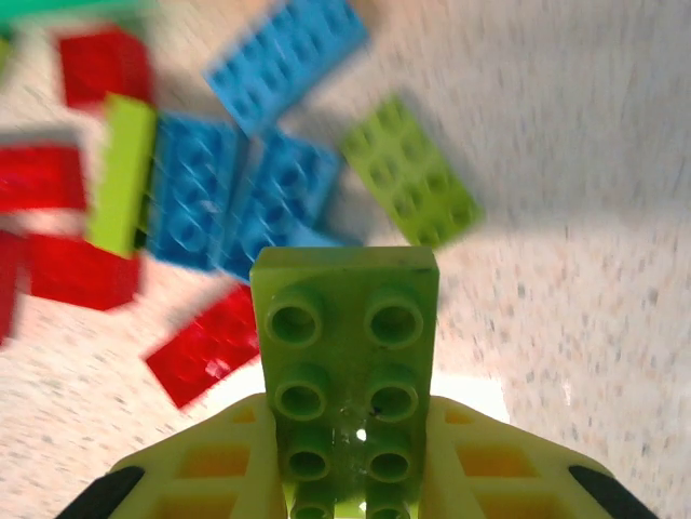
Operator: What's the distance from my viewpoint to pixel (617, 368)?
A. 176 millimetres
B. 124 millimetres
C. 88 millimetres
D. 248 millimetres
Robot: A.
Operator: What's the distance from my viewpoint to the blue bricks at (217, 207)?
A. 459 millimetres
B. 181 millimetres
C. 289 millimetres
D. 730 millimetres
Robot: B.
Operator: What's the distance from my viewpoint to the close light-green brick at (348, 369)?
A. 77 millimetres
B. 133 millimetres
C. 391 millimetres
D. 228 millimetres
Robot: A.
